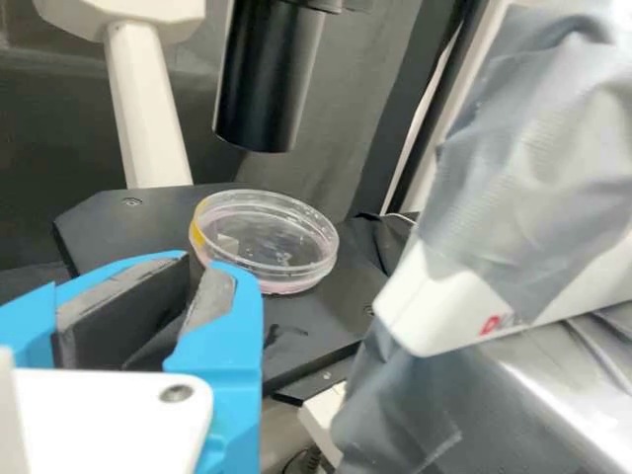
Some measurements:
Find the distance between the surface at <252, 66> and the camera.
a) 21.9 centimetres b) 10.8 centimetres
a)
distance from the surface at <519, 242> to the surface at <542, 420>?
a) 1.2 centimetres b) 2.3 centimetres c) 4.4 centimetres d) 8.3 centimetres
c)
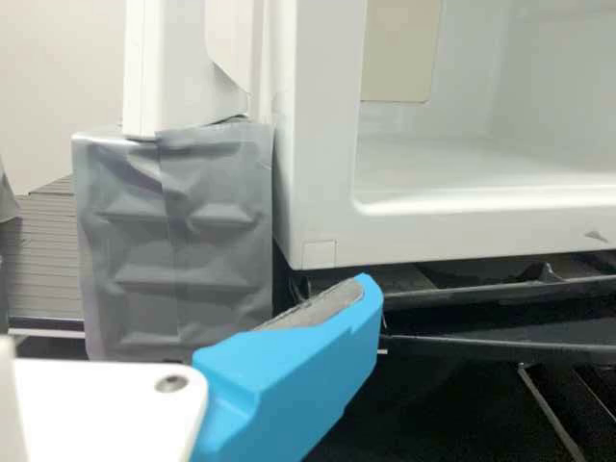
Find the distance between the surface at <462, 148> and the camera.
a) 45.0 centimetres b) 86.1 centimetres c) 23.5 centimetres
a)
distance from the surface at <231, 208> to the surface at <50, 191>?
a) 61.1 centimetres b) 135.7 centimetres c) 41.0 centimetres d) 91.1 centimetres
c)
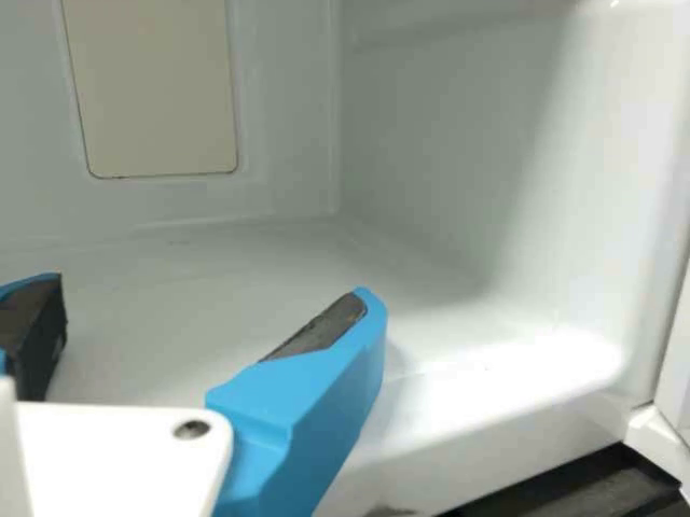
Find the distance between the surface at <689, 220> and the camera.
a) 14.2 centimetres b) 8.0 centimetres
a)
